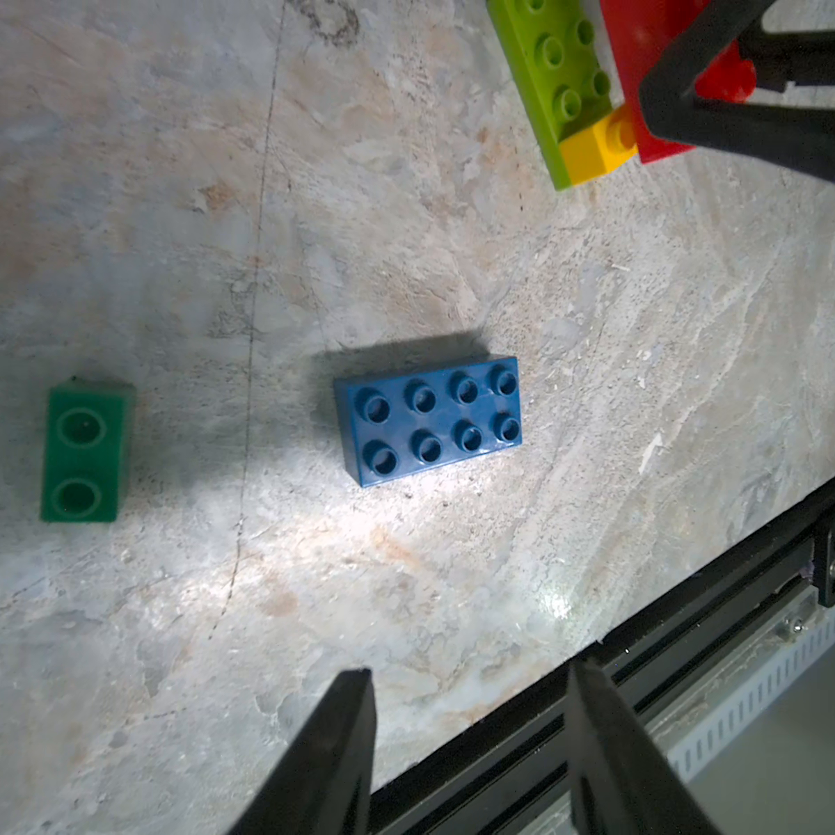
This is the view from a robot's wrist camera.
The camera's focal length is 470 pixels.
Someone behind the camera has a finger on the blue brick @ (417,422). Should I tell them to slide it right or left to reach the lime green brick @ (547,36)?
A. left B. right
B

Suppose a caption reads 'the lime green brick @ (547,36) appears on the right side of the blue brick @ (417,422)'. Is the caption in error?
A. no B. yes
A

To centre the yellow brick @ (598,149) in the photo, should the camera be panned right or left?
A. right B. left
A

